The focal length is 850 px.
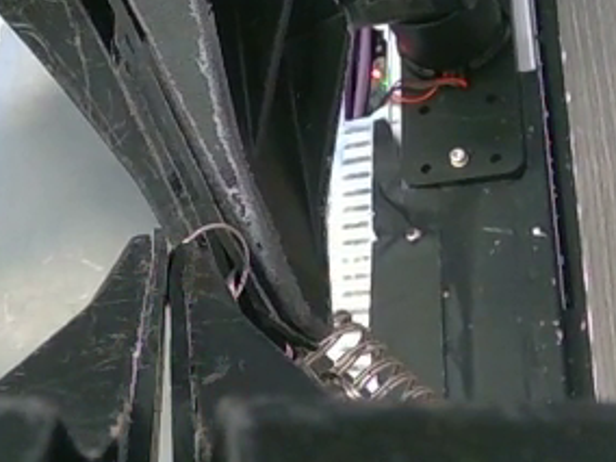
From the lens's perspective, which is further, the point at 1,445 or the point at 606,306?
the point at 606,306

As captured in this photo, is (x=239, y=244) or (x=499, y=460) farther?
(x=239, y=244)

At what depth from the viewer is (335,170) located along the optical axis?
1.788 ft

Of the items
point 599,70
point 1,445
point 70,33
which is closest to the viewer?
point 1,445

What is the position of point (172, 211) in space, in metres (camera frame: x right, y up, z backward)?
(-0.026, 0.004, -0.162)

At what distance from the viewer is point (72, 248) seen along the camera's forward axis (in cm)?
60.8

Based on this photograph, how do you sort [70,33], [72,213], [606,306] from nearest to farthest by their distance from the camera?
[70,33] → [606,306] → [72,213]

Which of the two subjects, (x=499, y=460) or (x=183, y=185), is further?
(x=183, y=185)

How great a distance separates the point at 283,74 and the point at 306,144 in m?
0.016

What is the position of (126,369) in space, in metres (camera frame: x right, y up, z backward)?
(-0.019, -0.014, -0.087)

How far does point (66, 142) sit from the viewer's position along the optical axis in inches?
25.72

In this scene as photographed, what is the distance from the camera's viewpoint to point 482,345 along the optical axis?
0.469 metres

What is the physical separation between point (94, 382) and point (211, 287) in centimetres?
3.6

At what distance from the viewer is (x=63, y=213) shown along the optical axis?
2.053 feet

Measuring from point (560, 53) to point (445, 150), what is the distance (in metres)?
0.090

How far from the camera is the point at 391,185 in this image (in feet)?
1.716

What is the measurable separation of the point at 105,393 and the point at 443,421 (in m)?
0.051

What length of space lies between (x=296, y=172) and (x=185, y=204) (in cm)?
3.0

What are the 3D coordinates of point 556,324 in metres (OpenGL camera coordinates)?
(0.124, -0.046, -0.459)

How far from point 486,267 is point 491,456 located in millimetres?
456

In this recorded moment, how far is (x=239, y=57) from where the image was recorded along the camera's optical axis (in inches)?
6.96

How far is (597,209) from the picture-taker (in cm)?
47.5

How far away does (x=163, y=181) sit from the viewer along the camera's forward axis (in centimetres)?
16.1
